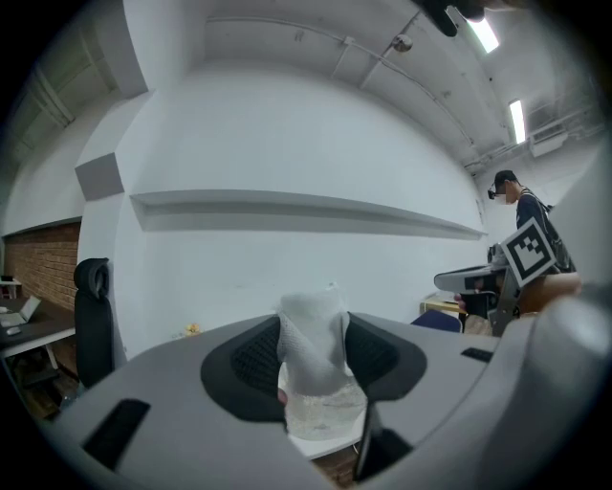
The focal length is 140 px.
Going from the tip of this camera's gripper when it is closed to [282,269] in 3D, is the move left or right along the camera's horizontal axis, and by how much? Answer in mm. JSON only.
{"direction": "left", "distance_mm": 137}

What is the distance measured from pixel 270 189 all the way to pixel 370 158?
73.4cm

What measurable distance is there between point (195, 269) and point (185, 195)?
1.188 ft

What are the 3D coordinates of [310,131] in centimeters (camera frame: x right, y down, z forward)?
(1.9, -68.8, 74.6)

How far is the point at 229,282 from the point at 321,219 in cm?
62.0

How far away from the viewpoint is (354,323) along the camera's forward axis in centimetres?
9.3

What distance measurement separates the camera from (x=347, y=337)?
97 mm

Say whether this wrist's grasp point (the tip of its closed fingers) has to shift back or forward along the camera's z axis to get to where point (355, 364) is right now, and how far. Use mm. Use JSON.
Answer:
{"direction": "back", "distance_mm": 25}

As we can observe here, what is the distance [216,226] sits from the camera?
0.674 meters

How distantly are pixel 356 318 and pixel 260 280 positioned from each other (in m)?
0.677

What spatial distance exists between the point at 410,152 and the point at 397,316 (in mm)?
1487

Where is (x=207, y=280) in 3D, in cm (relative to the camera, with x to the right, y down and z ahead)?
(-49.0, 18.0, 62.2)

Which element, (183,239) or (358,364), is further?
(183,239)

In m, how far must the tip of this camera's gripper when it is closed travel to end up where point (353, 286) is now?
0.822

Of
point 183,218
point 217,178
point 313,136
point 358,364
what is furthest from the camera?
point 313,136

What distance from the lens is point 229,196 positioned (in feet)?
2.069

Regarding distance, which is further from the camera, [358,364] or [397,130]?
[397,130]

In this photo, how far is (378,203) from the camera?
808 mm

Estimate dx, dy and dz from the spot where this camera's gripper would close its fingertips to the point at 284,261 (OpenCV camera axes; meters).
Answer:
(-0.128, 0.037, 0.644)

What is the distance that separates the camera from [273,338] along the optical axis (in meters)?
0.094

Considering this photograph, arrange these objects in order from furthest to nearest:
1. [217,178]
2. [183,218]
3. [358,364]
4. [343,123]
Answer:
[343,123] > [183,218] > [217,178] > [358,364]

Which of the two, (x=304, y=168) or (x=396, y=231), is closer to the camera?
(x=304, y=168)

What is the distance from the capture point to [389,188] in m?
0.868

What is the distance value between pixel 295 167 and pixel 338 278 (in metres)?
0.662

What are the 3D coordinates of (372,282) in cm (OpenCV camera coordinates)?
(43.8, 25.6, 90.3)

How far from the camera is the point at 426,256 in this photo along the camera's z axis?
1.150 metres

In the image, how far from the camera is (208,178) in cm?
54.1
